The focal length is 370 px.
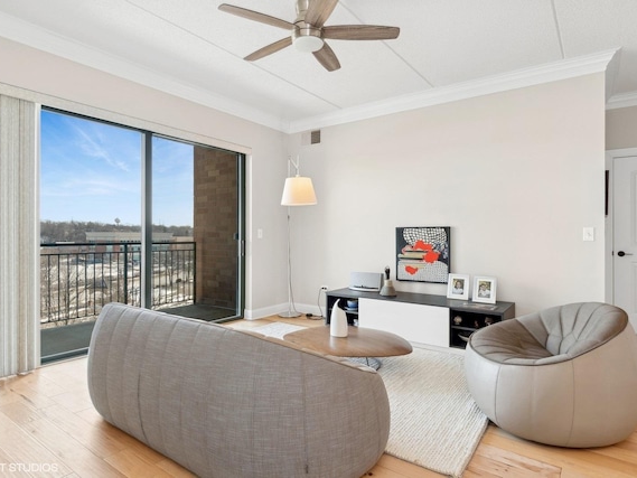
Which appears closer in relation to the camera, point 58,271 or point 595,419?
point 595,419

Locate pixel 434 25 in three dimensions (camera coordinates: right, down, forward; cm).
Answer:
(89, -163, 280)

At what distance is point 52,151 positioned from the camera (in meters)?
3.81

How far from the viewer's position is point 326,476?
141 centimetres

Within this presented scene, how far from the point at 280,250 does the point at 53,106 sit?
301 centimetres

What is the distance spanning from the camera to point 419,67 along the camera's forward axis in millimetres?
3513

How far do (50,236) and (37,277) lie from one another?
689 mm

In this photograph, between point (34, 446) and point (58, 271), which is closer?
point (34, 446)

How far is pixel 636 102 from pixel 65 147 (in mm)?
6129

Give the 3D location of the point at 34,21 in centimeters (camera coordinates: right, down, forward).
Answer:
(-214, -164, 281)

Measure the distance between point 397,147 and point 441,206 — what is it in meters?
0.90

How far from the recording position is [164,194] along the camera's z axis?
4.06 meters

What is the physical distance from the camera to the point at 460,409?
2.32 meters

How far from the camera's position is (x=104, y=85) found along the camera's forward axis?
3347mm

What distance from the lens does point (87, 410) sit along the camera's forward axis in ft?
7.60

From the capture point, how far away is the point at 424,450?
1.86m

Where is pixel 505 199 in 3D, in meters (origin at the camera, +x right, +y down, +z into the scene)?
(1.90, -0.40, 3.72)

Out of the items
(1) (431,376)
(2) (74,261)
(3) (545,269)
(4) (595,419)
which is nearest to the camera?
(4) (595,419)

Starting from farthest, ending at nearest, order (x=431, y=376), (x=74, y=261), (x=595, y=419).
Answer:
1. (x=74, y=261)
2. (x=431, y=376)
3. (x=595, y=419)

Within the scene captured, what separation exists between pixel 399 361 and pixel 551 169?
232 cm

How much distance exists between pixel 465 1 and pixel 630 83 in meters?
2.48

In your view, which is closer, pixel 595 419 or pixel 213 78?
pixel 595 419

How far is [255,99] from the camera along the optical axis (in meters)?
4.39
